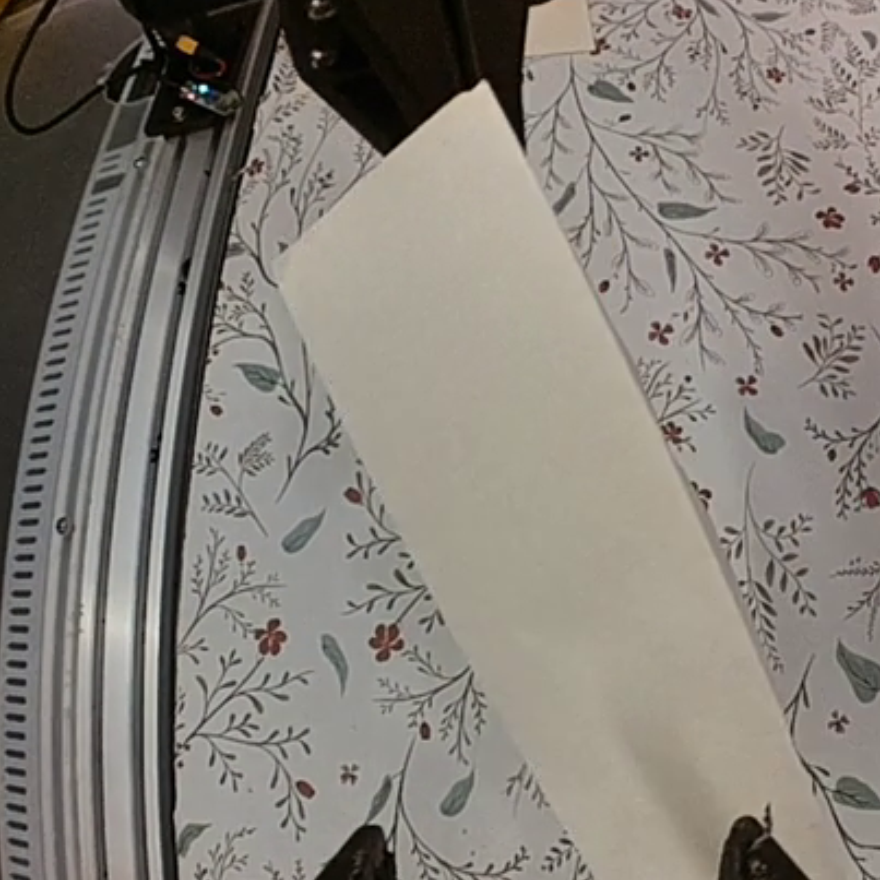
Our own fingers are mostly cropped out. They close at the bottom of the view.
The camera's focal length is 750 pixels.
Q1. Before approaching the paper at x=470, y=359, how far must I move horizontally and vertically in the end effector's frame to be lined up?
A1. 14 millimetres left, then 51 millimetres up

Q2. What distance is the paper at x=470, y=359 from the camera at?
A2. ~126 millimetres

